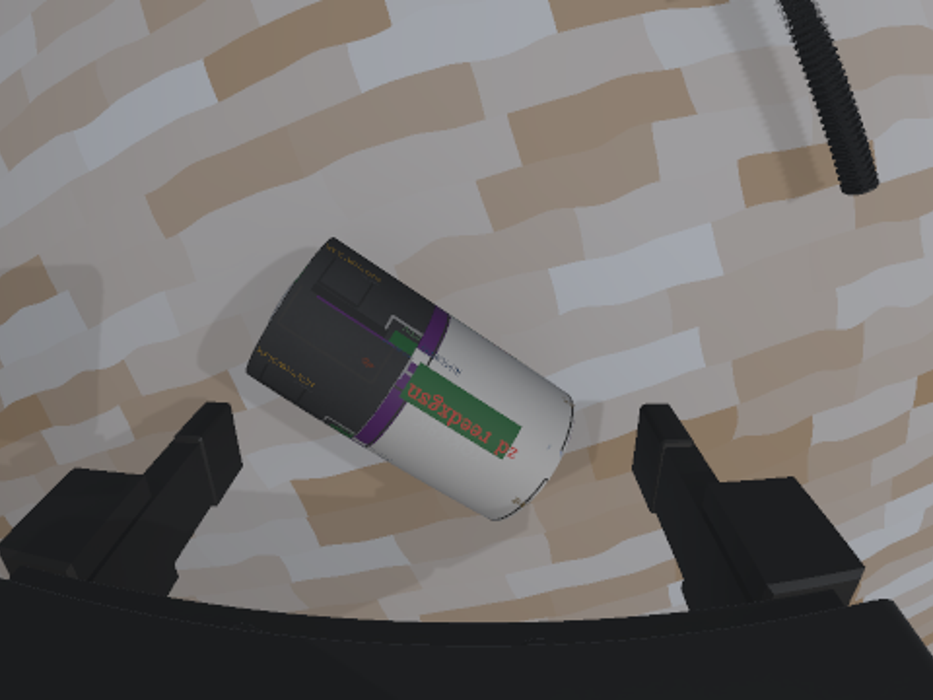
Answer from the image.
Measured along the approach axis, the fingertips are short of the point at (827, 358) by 1.5 cm.
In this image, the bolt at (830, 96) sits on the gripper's right.
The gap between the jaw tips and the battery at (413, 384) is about 2.7 cm.
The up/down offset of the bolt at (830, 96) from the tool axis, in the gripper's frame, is 7.9 cm up.
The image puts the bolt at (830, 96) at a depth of 9.4 cm.
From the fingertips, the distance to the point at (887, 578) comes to 18.9 cm.
